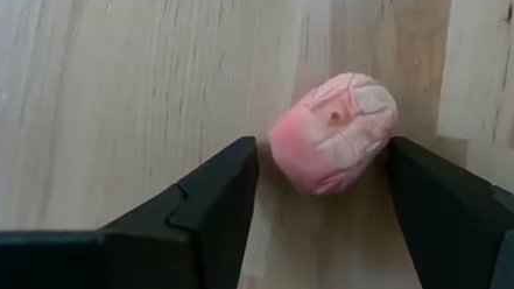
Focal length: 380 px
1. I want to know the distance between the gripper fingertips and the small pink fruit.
15 millimetres
